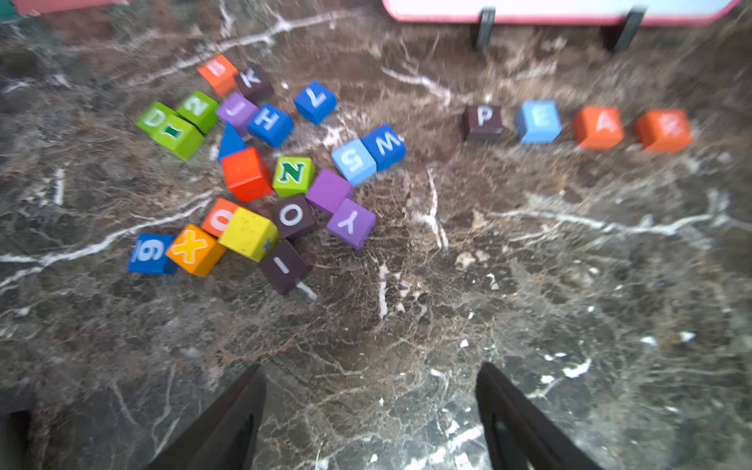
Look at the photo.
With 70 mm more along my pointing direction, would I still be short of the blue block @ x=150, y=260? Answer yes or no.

Yes

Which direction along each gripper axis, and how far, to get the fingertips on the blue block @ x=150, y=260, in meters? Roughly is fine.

0.17 m to the left, 0.03 m down and 0.11 m forward

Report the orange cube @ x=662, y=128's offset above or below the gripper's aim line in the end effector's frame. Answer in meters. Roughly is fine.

0.06 m up

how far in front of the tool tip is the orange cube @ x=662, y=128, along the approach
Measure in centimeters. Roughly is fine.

18 cm

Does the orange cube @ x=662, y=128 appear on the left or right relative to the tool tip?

Right

